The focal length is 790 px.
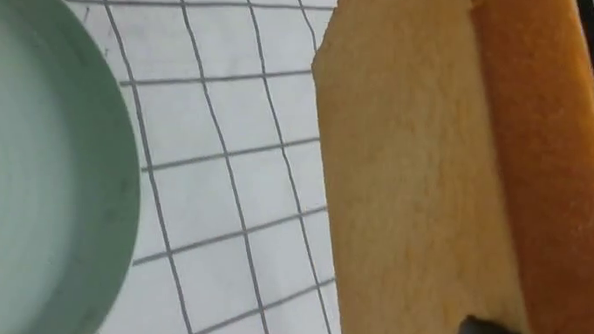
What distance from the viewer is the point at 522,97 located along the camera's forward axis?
9.9 cm

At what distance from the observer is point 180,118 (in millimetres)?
387

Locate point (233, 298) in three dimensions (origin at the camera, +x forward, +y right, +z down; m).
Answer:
(0.388, -0.031, 0.065)

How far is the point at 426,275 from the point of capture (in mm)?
130

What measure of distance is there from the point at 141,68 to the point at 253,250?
110mm

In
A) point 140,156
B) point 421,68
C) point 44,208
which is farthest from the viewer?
point 140,156

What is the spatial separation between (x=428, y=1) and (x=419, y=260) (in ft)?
0.140

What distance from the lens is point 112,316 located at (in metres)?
0.326

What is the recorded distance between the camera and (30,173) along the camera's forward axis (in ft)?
1.004

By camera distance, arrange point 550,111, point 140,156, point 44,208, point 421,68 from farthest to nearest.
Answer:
point 140,156 → point 44,208 → point 421,68 → point 550,111

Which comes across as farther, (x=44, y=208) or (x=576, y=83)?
(x=44, y=208)

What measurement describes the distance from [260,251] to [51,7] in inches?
6.69

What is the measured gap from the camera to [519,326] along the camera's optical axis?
0.312 feet

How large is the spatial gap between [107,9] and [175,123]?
63 mm

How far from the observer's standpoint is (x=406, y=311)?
0.473 feet

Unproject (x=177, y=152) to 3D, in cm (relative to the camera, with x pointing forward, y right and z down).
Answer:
(38.0, -5.8, -0.7)

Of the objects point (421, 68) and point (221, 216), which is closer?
point (421, 68)

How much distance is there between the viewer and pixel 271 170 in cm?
43.3

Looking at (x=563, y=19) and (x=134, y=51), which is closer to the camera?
(x=563, y=19)

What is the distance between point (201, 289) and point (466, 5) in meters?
0.287

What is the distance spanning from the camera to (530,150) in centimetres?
9.7

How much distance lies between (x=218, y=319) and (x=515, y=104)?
11.69 inches

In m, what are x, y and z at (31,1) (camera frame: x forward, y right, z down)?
(0.302, -0.103, -0.065)
